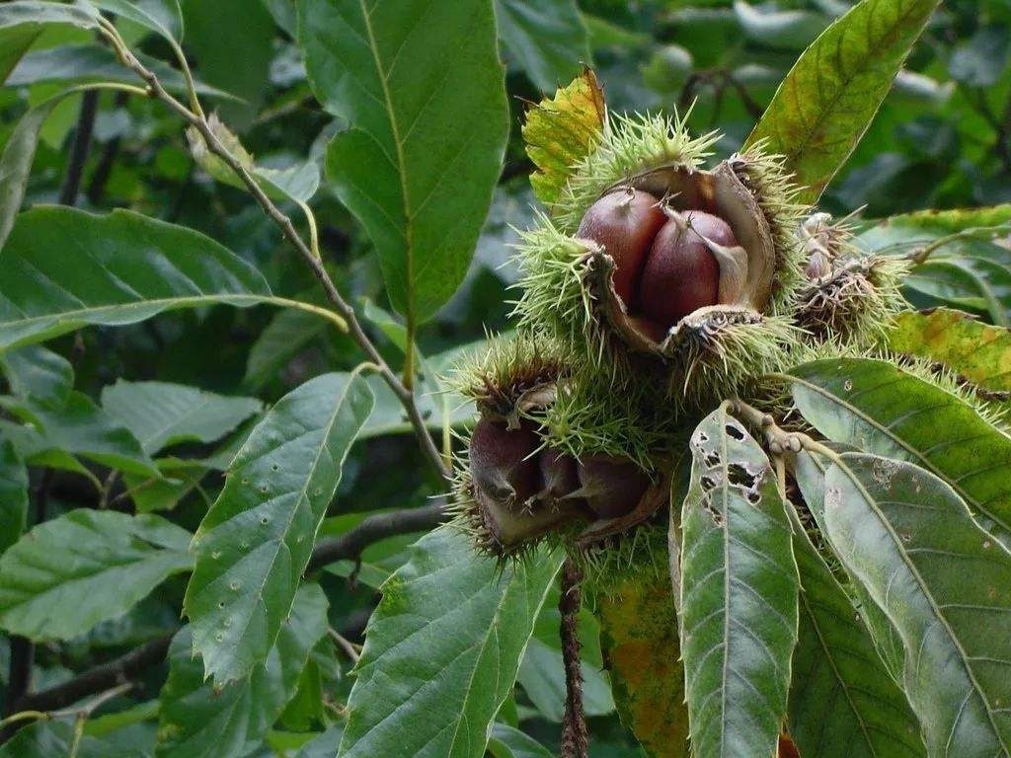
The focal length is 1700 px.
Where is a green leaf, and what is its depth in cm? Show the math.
Position in the image: (271, 522)
Opposite edges: (207, 674), (335, 374)
Size in pixels = sqrt((335 - 207)^2 + (674 - 374)^2) = 326 px
Actual size: about 8.2 cm
Depth = focal length * actual size / size in pixels = 1700 * 8.2 / 326 = 42.8 cm
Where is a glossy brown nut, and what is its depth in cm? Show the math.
Position in the image: (624, 234)
Opposite edges: (623, 189), (629, 308)
Size in pixels = sqrt((629 - 623)^2 + (308 - 189)^2) = 119 px
Actual size: about 2.7 cm
Depth = focal length * actual size / size in pixels = 1700 * 2.7 / 119 = 38.6 cm
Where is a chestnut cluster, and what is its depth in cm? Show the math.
Position in the image: (545, 481)
Opposite edges: (470, 469), (640, 497)
Size in pixels = sqrt((640 - 470)^2 + (497 - 469)^2) = 172 px
Actual size: about 4.0 cm
Depth = focal length * actual size / size in pixels = 1700 * 4.0 / 172 = 39.5 cm
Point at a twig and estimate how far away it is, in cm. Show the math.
Position in the image: (292, 236)
Opposite edges: (108, 24), (447, 475)
Size in pixels = sqrt((447 - 108)^2 + (475 - 24)^2) = 564 px
Actual size: about 15.6 cm
Depth = focal length * actual size / size in pixels = 1700 * 15.6 / 564 = 47.0 cm
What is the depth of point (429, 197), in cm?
47.5
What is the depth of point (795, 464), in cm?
36.9
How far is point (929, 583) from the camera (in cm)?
34.3
